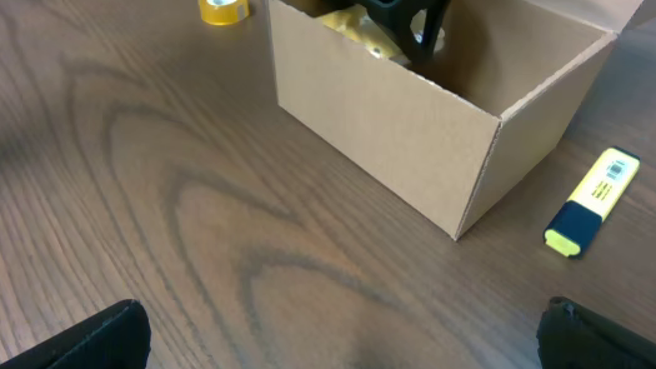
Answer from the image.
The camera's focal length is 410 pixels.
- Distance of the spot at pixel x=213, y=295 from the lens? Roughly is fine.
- ~24 cm
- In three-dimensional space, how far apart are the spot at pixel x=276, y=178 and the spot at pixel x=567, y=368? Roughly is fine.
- ~24 cm
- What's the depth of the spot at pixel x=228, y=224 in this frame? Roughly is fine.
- ~27 cm
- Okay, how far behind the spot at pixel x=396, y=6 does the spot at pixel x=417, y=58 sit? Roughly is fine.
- ~6 cm
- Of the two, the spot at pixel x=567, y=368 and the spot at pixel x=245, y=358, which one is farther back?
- the spot at pixel x=245, y=358
